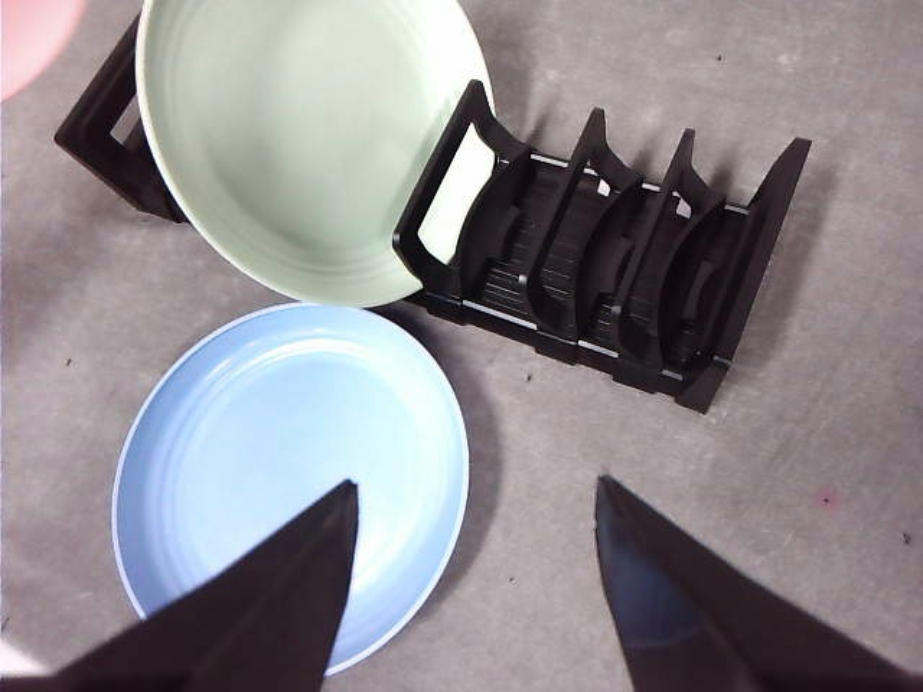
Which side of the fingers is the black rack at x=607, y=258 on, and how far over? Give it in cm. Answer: About 7.6 cm right, I think.
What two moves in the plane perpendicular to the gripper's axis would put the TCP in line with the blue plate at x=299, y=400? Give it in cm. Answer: Move the gripper 10.2 cm left and 9.6 cm down.
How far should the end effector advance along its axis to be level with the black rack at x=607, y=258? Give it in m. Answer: Approximately 0.257 m.
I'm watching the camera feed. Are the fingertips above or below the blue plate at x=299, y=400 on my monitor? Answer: The fingertips appear below the blue plate at x=299, y=400 in the picture.
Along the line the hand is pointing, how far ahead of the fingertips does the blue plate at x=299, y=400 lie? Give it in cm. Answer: 23.9 cm in the pointing direction.
